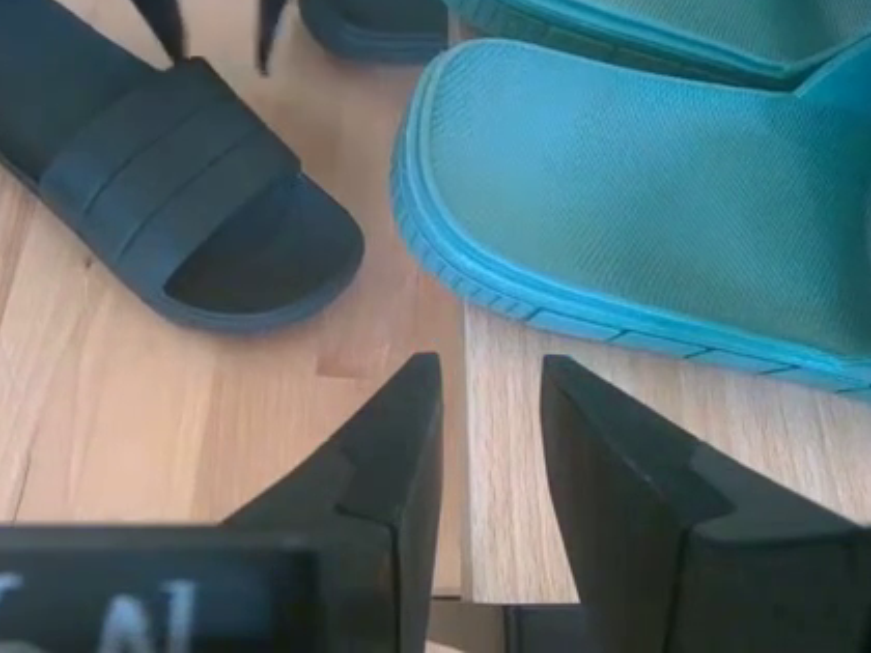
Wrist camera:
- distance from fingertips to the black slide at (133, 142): 24.2 cm
